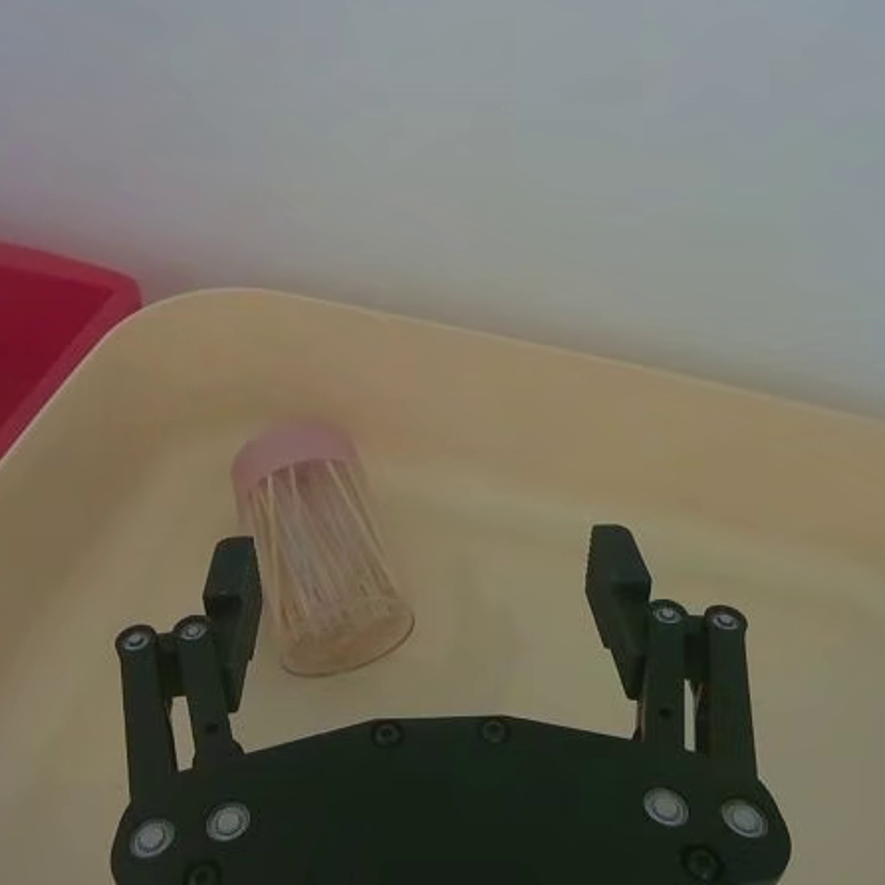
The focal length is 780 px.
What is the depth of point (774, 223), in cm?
27.7
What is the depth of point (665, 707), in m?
0.135
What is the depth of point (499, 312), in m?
0.336
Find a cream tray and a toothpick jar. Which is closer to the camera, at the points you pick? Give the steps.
Cream tray: at (788, 530), depth ≈ 32.5 cm
Toothpick jar: at (320, 560), depth ≈ 26.0 cm
Depths: 26.0 < 32.5
Closer: toothpick jar
